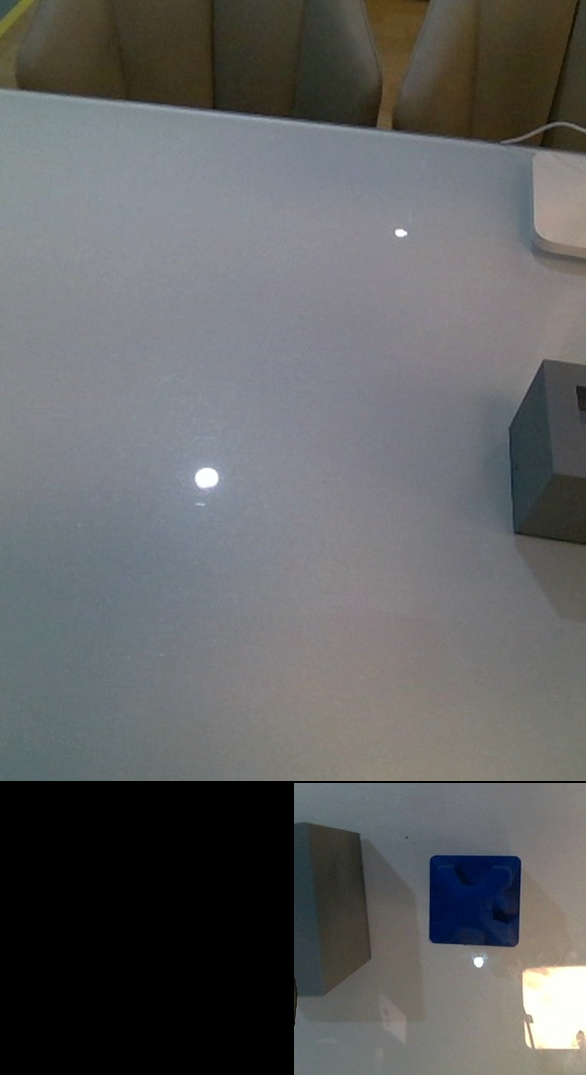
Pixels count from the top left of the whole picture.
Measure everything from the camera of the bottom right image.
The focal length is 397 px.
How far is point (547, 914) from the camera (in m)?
0.26
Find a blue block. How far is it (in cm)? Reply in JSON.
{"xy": [475, 901], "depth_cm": 18.3}
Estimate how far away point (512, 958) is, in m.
0.26
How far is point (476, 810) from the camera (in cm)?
25.9
